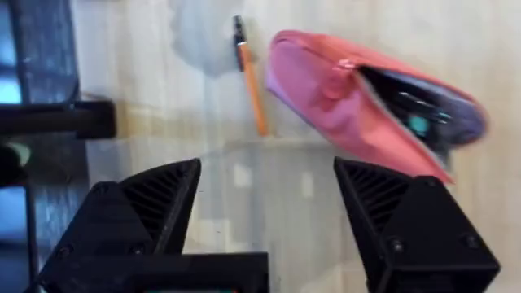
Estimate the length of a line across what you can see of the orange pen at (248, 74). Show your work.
Actual span: about 14.7 cm
Edges: (234, 17), (264, 135)
Span in pixels = sqrt((264 - 234)^2 + (135 - 17)^2) = 122 px
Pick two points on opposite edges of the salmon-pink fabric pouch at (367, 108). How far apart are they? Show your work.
Actual span: about 10.3 cm
Edges: (348, 151), (391, 59)
Span in pixels = sqrt((391 - 348)^2 + (151 - 59)^2) = 102 px
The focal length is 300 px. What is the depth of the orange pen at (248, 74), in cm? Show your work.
Distance from the camera = focal length * actual span / span in pixels = 300 * 14.7 / 122 = 36.1 cm
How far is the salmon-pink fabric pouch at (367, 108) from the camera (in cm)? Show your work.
Distance from the camera = focal length * actual span / span in pixels = 300 * 10.3 / 102 = 30.3 cm
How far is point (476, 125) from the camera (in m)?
0.286
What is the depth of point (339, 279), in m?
0.374
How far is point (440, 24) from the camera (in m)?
0.356
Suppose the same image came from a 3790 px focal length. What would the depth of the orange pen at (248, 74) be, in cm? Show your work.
Distance from the camera = focal length * actual span / span in pixels = 3790 * 14.7 / 122 = 456.7 cm
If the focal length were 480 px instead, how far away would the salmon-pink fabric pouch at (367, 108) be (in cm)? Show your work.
Distance from the camera = focal length * actual span / span in pixels = 480 * 10.3 / 102 = 48.5 cm
